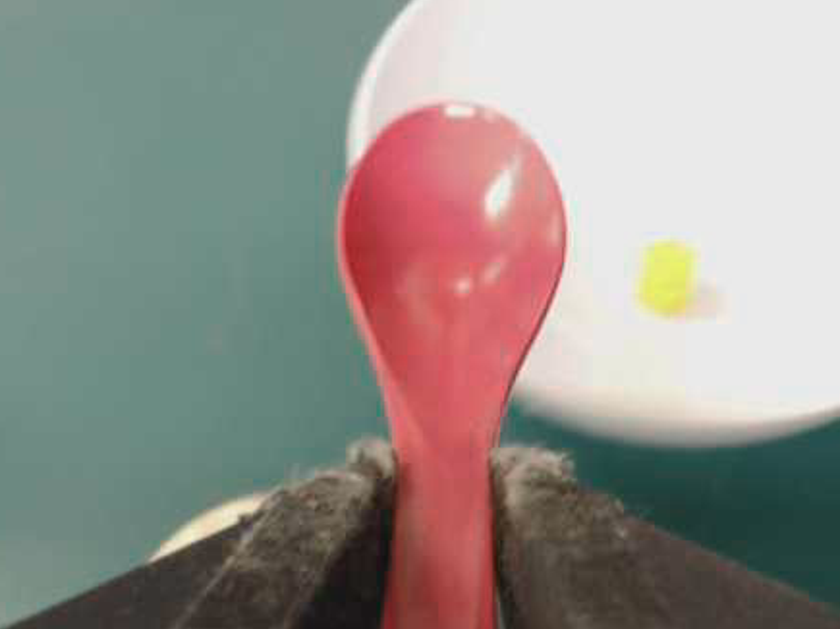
The true width of the block @ (671,276) is 1.4 cm.
A string stretched from the block @ (671,276) to the bowl @ (817,149) would measure 5.8 cm.
Based on the photo, the length of the block @ (671,276) is estimated at 1.9 cm.
The depth of the block @ (671,276) is 31.5 cm.
